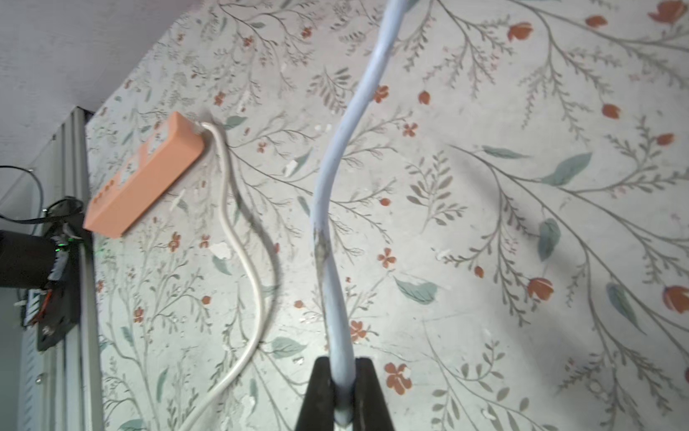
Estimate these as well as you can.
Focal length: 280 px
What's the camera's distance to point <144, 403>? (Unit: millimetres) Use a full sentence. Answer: In camera coordinates, point <144, 403> has a depth of 255 millimetres.
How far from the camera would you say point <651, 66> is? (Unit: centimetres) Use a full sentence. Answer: Point <651, 66> is at a depth of 16.0 centimetres.
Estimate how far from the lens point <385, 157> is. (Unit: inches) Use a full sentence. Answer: The range from the camera to point <385, 157> is 8.6 inches.
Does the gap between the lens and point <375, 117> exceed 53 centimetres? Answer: no
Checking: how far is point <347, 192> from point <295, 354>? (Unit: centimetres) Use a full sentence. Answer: Point <347, 192> and point <295, 354> sit about 11.9 centimetres from each other.
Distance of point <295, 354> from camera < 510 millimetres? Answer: yes
